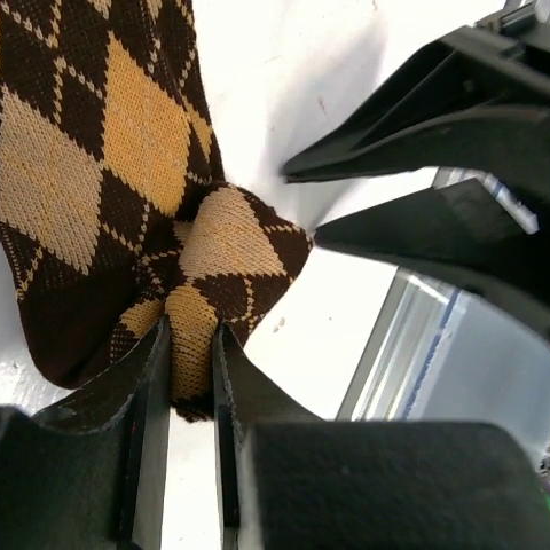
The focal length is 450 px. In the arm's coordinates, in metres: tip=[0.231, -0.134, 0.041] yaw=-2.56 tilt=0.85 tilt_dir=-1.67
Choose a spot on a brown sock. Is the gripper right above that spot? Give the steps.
Brown sock: pixel (65, 105)
Where the gripper would land: (143, 302)
Error right in the image ≈ -0.030 m
Error up in the image ≈ 0.071 m
Image right, in the arm's axes = (cos(yaw), sin(yaw)) = (cos(-2.56), sin(-2.56)) = (-0.836, -0.549)
Image up, in the arm's axes = (-sin(yaw), cos(yaw)) = (0.549, -0.836)
Move = error right · image right + error up · image up = -0.030 · (-0.836, -0.549) + 0.071 · (0.549, -0.836) = (0.064, -0.043) m
Target = tip + move = (0.231, -0.134) + (0.064, -0.043) = (0.295, -0.177) m
Length of the move = √(0.064² + (-0.043)²) = 0.077 m
Lined up (within 0.02 m)? 0.077 ≥ 0.02, so no
